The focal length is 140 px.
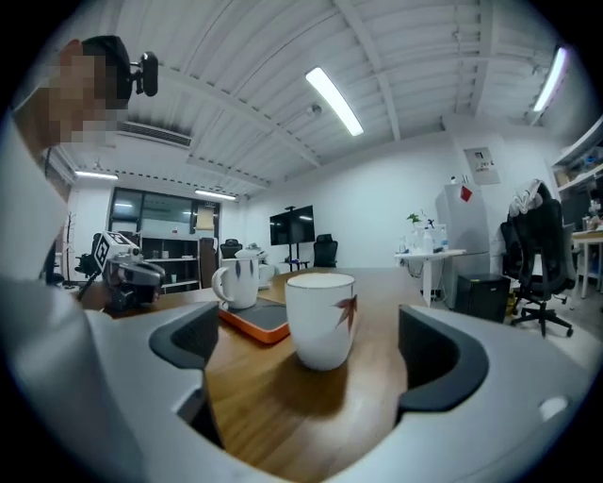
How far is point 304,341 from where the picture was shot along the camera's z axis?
0.116 meters

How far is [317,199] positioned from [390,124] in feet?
6.875

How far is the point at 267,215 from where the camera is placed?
417.0 cm

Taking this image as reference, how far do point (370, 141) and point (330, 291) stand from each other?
10.936ft

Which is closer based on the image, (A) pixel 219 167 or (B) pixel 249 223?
(A) pixel 219 167

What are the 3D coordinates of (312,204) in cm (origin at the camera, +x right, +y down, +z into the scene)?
(16.4, -76.4, 318.0)

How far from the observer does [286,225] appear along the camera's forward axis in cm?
309.4

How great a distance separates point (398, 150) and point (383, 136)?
0.446m

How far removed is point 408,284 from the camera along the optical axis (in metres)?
0.379

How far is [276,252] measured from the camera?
3.800 meters

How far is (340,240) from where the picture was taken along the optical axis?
8.958 ft

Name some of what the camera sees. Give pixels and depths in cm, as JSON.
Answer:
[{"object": "cup", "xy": [320, 320], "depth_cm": 11.1}]

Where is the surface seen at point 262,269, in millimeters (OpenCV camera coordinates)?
(-1063, 786, 3405)

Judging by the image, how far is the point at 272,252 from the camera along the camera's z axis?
3.893 metres

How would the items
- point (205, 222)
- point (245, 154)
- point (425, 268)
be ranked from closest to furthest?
1. point (425, 268)
2. point (245, 154)
3. point (205, 222)

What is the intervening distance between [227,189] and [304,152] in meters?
3.014

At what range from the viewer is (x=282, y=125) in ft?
6.753

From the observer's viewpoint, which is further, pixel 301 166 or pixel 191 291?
pixel 301 166
